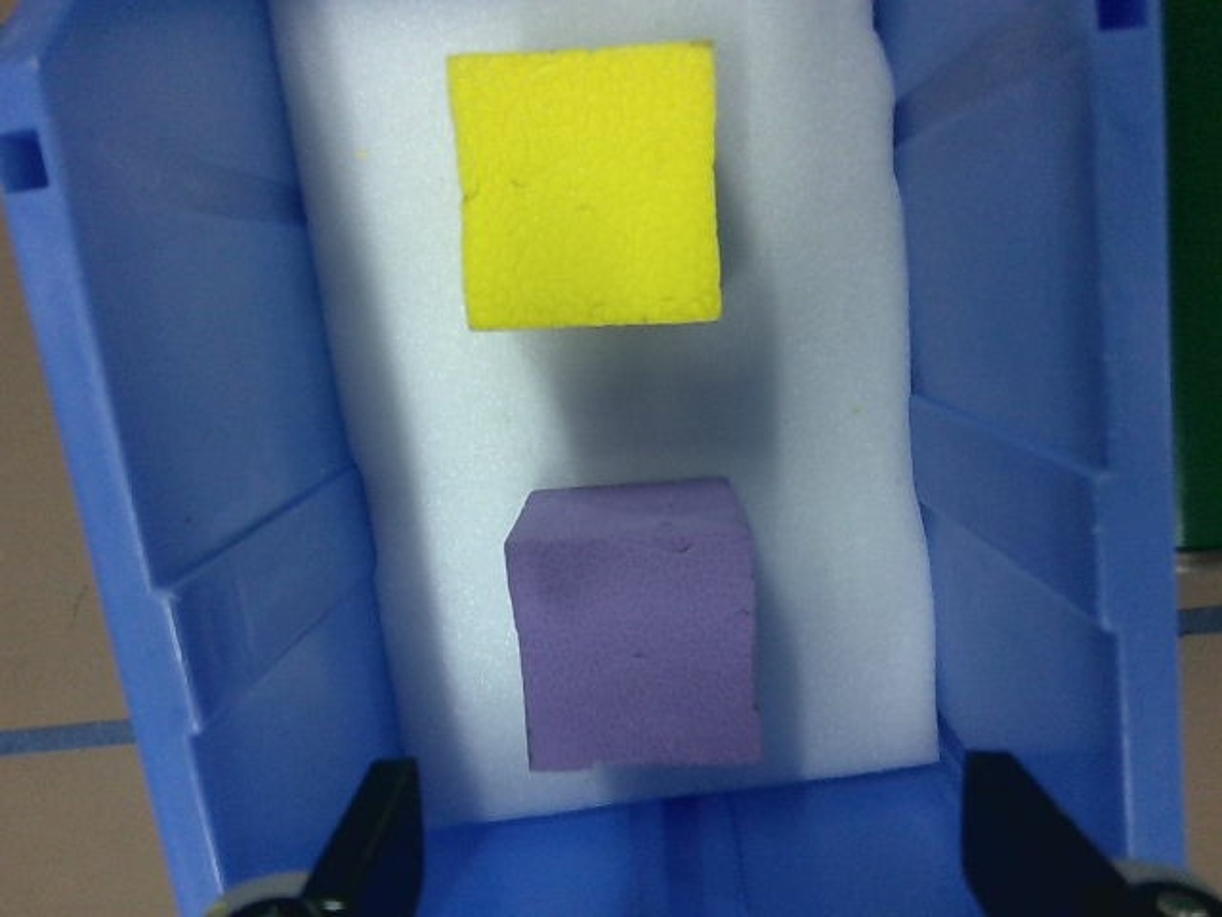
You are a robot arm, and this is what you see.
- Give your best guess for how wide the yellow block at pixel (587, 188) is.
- 56 mm.
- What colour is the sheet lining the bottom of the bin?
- The sheet lining the bottom of the bin is white.
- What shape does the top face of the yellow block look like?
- The top face of the yellow block looks roughly square.
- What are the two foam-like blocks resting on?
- They are resting on a liner at the bottom of the bin.
